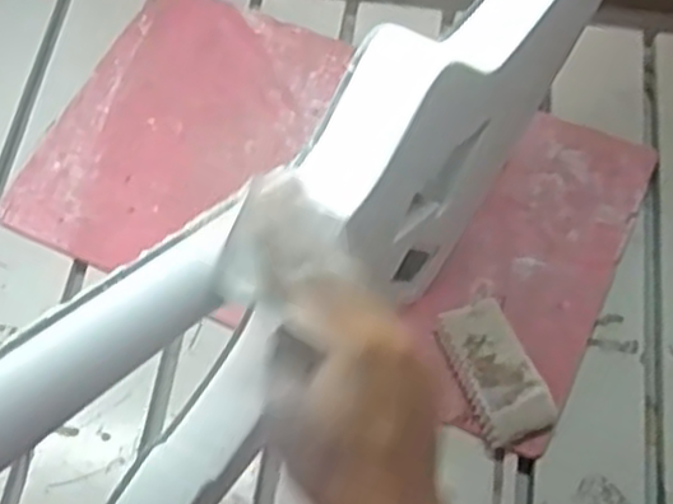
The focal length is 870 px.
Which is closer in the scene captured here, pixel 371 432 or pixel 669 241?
pixel 371 432

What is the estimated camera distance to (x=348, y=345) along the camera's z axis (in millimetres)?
368

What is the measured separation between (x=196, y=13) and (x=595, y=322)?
50.7 centimetres

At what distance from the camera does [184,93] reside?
89.0 centimetres

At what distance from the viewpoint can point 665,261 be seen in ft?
2.716

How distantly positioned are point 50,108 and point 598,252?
1.793 ft

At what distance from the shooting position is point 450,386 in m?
0.747

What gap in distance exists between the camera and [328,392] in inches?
14.46

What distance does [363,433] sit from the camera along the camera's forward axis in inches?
14.32

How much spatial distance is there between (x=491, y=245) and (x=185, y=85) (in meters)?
0.345

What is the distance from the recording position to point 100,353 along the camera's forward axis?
0.318 meters

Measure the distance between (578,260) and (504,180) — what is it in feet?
0.342

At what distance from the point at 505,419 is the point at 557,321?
0.114 meters

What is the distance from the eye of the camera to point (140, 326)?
338mm

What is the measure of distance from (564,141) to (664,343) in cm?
20.9

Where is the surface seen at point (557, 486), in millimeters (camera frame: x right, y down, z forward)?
(178, 193, 715)

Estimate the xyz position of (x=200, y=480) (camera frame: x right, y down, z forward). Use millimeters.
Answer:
(-74, 125, 460)

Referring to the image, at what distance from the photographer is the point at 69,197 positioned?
81.7 centimetres

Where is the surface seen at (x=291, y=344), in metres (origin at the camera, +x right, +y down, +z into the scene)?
(-0.021, 0.042, 0.388)
